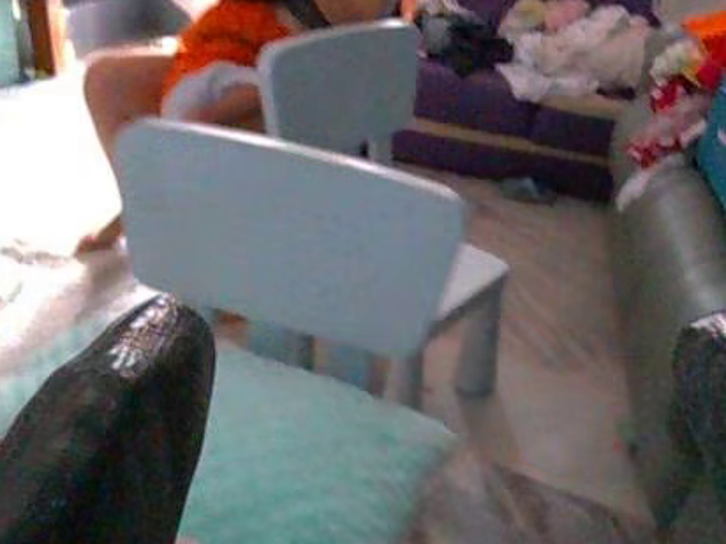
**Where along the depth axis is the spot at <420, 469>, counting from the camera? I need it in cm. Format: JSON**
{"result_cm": 65}

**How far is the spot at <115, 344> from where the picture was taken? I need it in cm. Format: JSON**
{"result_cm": 8}

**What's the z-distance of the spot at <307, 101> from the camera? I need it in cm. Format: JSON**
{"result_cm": 110}

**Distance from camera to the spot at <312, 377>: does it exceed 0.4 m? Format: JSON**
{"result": true}

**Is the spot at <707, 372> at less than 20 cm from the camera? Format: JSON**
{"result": true}

